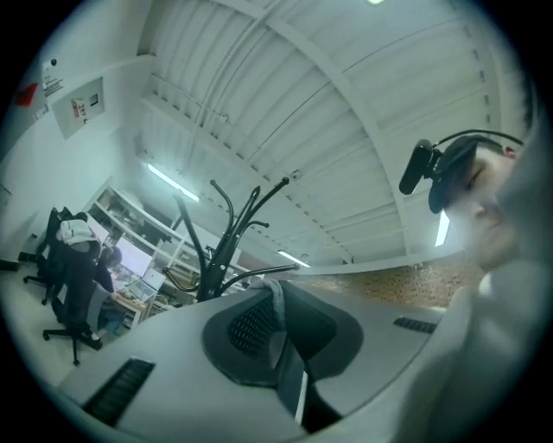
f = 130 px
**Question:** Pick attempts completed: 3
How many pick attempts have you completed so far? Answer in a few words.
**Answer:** 3 pick attempts

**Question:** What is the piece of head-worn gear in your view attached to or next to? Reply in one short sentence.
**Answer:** The black device is at the front of the person's dark cap.

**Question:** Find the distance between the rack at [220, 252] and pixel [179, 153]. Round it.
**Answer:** 2.5m

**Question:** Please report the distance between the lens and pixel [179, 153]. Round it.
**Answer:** 1.8m

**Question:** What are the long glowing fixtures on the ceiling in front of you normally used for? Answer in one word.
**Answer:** Lighting

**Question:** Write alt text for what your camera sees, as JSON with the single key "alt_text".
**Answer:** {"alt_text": "Fisheye view of a white-ceilinged workspace, with a person in a dark cap on the right and a black branching stand in the middle"}

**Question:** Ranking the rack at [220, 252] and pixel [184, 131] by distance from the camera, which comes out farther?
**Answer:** pixel [184, 131]

